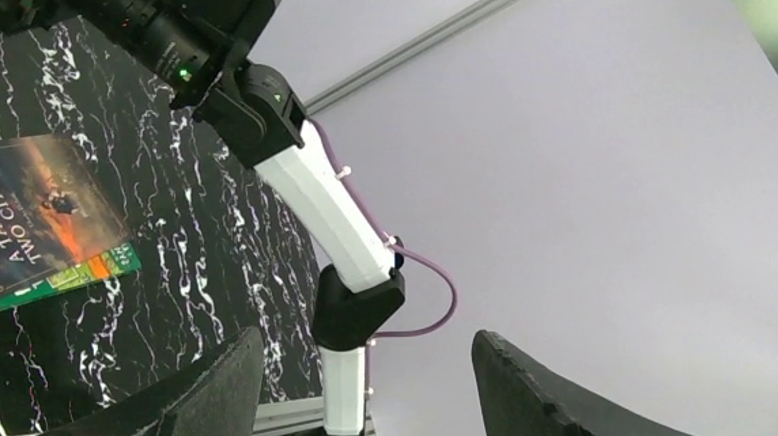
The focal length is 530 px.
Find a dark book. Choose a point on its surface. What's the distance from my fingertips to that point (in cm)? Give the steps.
Where the fingertips would meet: pixel (373, 341), depth: about 14.9 cm
Dark book: pixel (29, 216), depth: about 54.3 cm
Ahead = object depth - fingertip depth = 54.3 - 14.9 = 39.4 cm
Right of the fingertips: about -36.1 cm
Down from the fingertips: about -7.7 cm
Total distance = sqrt(ahead^2 + right^2 + down^2) = sqrt(39.4^2 + (-36.1)^2 + (-7.7)^2) = 54.0 cm
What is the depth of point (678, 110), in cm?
99.2
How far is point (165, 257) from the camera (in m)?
0.767
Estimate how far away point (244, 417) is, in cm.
12.7
